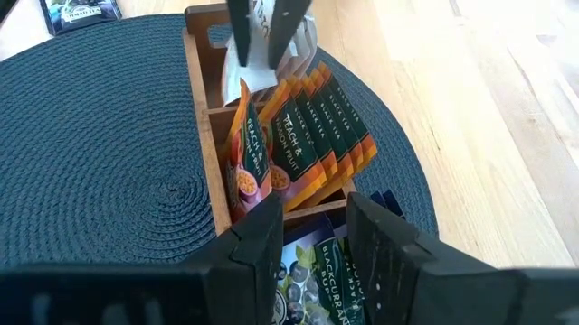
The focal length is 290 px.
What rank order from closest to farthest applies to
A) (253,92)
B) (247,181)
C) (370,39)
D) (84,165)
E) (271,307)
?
(271,307)
(247,181)
(253,92)
(84,165)
(370,39)

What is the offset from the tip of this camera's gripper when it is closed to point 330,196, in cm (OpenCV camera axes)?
(1.1, 0.0, 5.0)

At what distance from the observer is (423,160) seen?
241 millimetres

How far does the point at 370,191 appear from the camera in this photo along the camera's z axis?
0.722 ft

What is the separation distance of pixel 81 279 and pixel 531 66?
41.5cm

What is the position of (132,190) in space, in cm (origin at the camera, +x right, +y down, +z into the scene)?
(-11.1, 2.0, 20.5)

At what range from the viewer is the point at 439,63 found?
0.30m

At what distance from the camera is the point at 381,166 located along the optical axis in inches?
9.11

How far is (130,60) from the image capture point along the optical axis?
26.4cm

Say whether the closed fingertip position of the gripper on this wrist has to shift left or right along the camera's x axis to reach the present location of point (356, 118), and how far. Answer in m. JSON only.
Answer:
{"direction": "right", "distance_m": 0.025}

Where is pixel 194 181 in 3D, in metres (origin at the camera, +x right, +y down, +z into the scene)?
(-0.070, 0.014, 0.213)

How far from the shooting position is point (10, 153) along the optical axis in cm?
21.0

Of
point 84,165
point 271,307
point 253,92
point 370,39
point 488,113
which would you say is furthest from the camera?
point 370,39

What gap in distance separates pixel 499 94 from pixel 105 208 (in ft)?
1.18

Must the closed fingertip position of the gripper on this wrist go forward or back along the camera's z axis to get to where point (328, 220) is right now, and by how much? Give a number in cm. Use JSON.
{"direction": "forward", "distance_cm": 4.9}

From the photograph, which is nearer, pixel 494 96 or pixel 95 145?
pixel 95 145

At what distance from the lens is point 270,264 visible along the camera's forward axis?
7.7 centimetres

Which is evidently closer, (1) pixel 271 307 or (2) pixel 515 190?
(1) pixel 271 307

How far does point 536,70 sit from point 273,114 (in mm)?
310

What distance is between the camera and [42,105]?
232 millimetres

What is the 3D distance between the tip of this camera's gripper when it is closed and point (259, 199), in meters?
0.05

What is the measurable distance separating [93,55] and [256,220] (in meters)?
0.27

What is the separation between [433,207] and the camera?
21.9 centimetres

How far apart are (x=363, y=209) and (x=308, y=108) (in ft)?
0.31

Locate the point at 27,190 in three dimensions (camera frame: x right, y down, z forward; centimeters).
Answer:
(-18.0, 1.8, 19.8)

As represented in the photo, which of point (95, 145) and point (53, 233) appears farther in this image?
point (95, 145)

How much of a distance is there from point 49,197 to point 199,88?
0.13m
